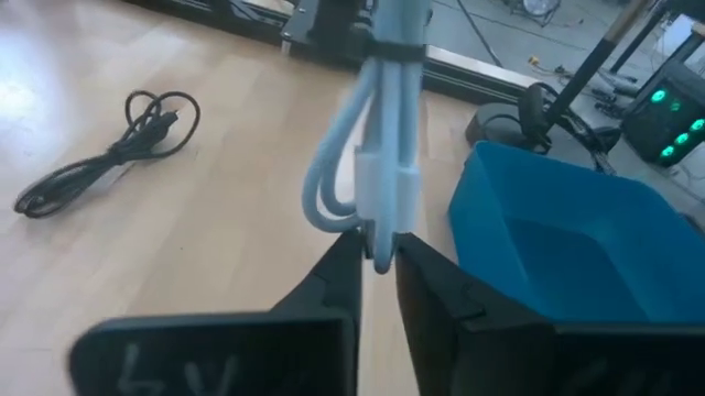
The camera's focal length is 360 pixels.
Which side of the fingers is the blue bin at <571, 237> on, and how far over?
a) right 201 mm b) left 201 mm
a
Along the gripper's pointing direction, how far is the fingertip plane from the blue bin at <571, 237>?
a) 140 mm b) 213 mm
b
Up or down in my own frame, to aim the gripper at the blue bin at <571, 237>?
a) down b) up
a
